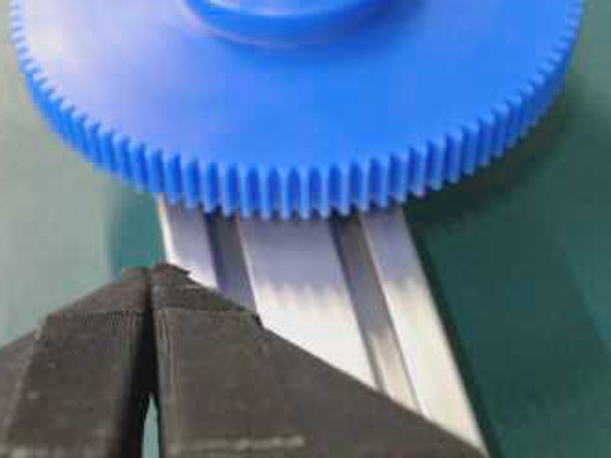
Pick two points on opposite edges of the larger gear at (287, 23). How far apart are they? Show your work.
Actual size ≈ 14.7 cm
Edge pixels: (13, 23), (578, 23)
Size in the image = 578 - 13 = 565 px
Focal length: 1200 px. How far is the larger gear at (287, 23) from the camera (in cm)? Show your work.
Distance = focal length · actual size / size in the image = 1200 · 14.7 / 565 = 31.2 cm
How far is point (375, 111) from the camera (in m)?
0.289
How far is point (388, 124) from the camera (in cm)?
28.6
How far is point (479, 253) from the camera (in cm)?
32.6
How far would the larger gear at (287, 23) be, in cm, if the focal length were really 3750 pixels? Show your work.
Distance = focal length · actual size / size in the image = 3750 · 14.7 / 565 = 97.6 cm
